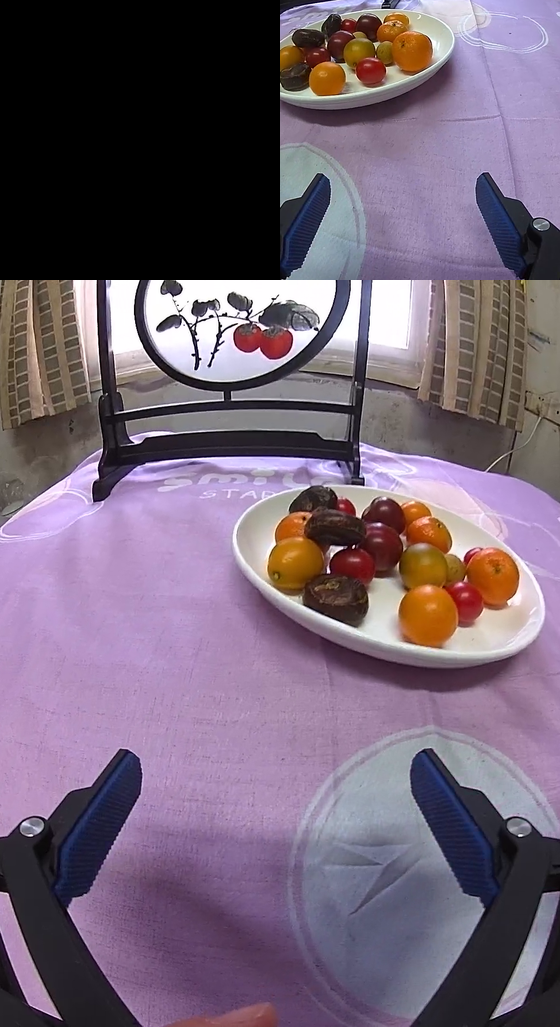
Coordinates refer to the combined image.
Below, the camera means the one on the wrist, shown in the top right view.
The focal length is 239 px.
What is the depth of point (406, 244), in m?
0.139
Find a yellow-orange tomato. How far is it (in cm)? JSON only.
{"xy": [327, 78], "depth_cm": 22.5}
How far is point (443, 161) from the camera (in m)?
0.187
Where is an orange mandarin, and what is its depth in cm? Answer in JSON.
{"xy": [412, 50], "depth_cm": 24.4}
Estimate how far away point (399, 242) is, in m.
0.140
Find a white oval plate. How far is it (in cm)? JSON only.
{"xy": [348, 102], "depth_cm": 20.5}
